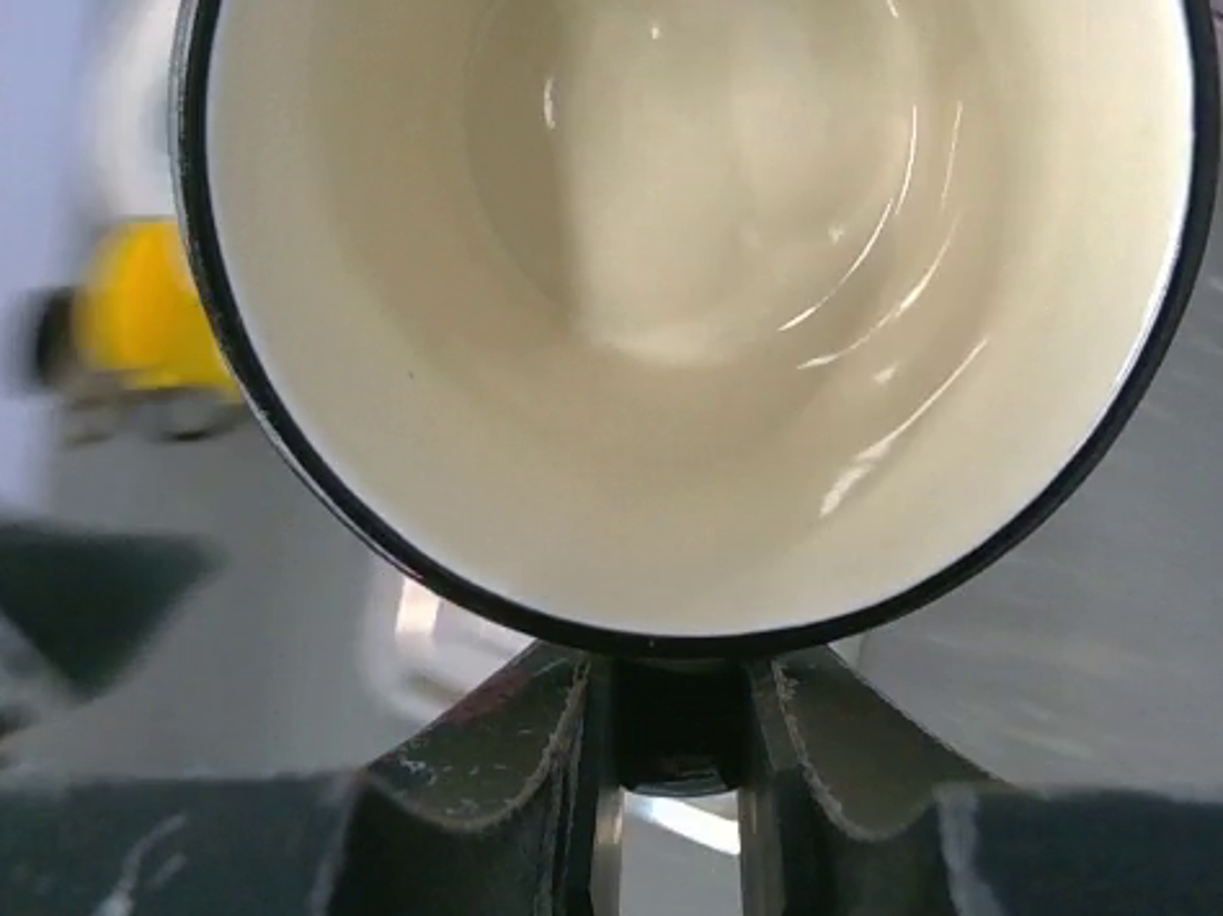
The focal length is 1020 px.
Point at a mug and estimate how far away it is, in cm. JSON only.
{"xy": [695, 199], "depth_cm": 12.9}
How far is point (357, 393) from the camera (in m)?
0.104
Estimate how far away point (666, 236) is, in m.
0.130
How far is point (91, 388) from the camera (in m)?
0.588
